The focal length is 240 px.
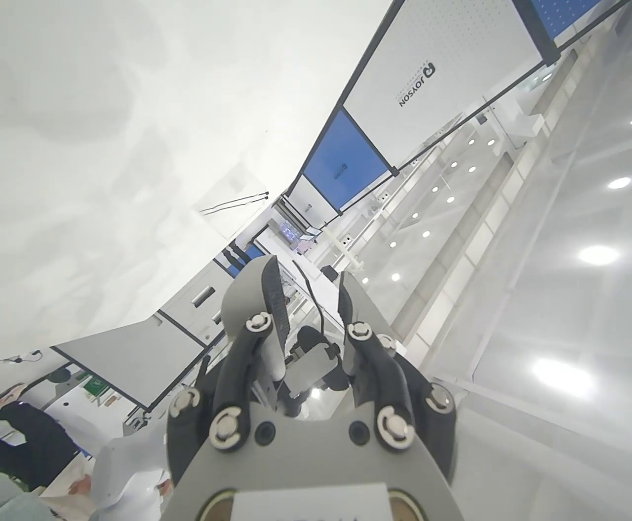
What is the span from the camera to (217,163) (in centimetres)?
25.8

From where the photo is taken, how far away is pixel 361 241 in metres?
5.127

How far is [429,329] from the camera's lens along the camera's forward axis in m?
3.635

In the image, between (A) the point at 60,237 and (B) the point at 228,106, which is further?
(B) the point at 228,106

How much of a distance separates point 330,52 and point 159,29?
0.748 ft

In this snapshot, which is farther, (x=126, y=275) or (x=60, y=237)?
(x=126, y=275)

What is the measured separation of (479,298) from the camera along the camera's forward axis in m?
3.528

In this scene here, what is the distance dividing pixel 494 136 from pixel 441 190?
1.268 meters

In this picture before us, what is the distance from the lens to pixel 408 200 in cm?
515.4

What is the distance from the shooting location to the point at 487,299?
3419mm

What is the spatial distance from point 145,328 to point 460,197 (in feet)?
17.934

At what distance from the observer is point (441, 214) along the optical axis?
183.30 inches

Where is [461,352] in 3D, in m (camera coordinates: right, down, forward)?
(2.208, 1.143, 3.283)

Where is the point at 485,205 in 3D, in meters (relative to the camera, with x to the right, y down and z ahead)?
(3.344, -1.342, 4.279)

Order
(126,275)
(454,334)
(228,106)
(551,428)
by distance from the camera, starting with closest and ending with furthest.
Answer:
(228,106)
(126,275)
(551,428)
(454,334)

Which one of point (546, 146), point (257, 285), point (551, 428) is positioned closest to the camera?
point (257, 285)

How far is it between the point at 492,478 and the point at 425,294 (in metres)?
2.597

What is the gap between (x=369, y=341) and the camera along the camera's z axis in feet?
0.284

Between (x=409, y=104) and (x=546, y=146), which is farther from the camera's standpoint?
(x=546, y=146)

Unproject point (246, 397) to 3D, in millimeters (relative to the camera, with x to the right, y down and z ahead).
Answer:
(-20, 38, 69)

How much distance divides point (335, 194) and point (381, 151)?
31.71 inches

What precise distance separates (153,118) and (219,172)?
14.3 centimetres

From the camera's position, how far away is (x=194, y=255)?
1.640 feet
